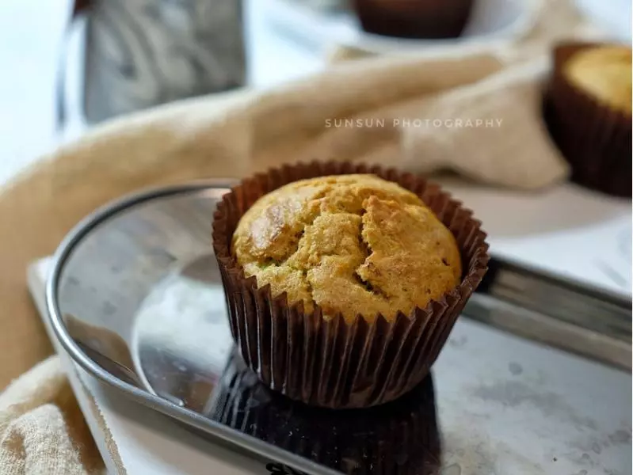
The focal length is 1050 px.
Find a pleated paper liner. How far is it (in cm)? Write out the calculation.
Location: (334, 340)
Opposite edges: (227, 307), (460, 309)
Apparent size = sqrt((460 - 227)^2 + (309 - 307)^2) = 233 px
Physical size ≈ 5.9 cm
Depth = focal length * physical size / apparent size = 1050 * 5.9 / 233 = 26.6 cm
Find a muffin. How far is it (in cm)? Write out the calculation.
Location: (344, 279)
Opposite edges: (223, 276), (479, 281)
Apparent size = sqrt((479 - 223)^2 + (281 - 276)^2) = 256 px
Physical size ≈ 6.5 cm
Depth = focal length * physical size / apparent size = 1050 * 6.5 / 256 = 26.7 cm
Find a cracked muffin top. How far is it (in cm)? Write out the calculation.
Location: (348, 246)
Opposite edges: (235, 230), (460, 262)
Apparent size = sqrt((460 - 235)^2 + (262 - 230)^2) = 227 px
Physical size ≈ 5.8 cm
Depth = focal length * physical size / apparent size = 1050 * 5.8 / 227 = 26.8 cm
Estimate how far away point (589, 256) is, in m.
0.338
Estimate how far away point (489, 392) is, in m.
0.282
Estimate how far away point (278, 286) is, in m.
0.260
